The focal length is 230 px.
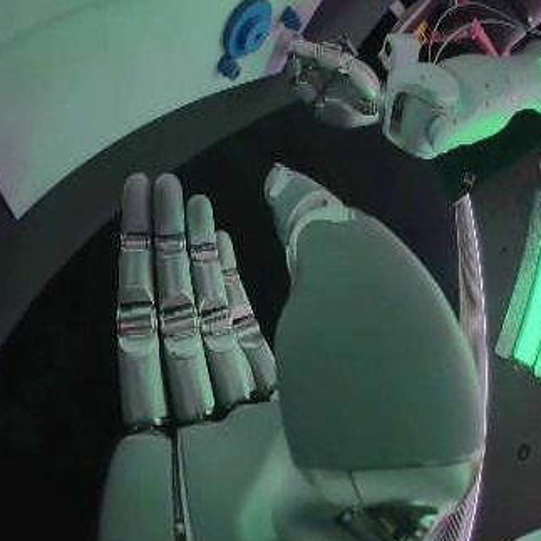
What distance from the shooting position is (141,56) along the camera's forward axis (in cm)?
13.1

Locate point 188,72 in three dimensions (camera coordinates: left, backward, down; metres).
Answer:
(0.086, -0.188, -0.159)

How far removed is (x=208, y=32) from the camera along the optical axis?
0.164 meters

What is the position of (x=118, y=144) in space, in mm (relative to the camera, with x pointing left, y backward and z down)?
(156, -187, -100)

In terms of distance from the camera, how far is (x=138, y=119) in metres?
0.181

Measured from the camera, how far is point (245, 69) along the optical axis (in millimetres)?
260

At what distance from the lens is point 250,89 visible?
1.076ft

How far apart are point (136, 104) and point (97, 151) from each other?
0.048 metres

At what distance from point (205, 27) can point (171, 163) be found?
18.1 cm

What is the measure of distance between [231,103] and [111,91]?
22.3cm

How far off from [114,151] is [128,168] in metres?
0.040

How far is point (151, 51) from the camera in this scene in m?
0.134

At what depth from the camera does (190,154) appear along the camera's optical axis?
0.338 meters

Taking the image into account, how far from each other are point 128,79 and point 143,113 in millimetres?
44

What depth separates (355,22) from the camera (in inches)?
14.69

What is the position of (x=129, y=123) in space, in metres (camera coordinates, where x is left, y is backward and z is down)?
(0.135, -0.174, -0.109)

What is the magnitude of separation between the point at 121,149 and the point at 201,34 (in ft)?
0.400

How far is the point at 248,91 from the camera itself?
32.8 cm
